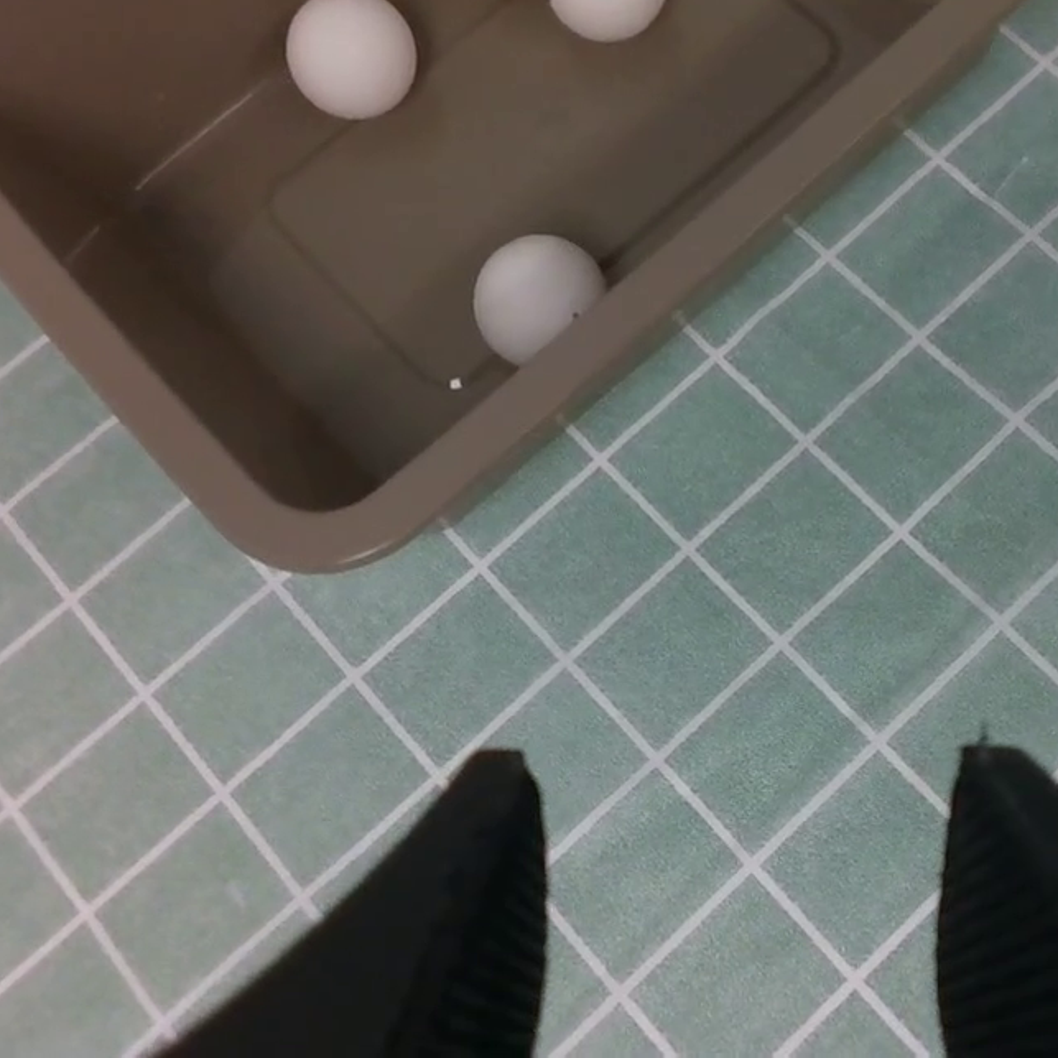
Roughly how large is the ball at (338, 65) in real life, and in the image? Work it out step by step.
Physical size ~ 3.9 cm
Opposite edges: (307, 98), (395, 9)
Size in pixels = sqrt((395 - 307)**2 + (98 - 9)**2) = 125 px
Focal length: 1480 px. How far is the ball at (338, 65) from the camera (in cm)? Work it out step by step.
Distance = focal length * physical size / size in pixels = 1480 * 3.9 / 125 = 46.2 cm
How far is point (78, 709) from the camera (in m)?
0.431
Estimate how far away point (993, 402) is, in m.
0.433
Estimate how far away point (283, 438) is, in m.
0.415
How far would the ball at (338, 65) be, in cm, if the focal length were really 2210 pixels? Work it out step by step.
Distance = focal length * physical size / size in pixels = 2210 * 3.9 / 125 = 69.0 cm
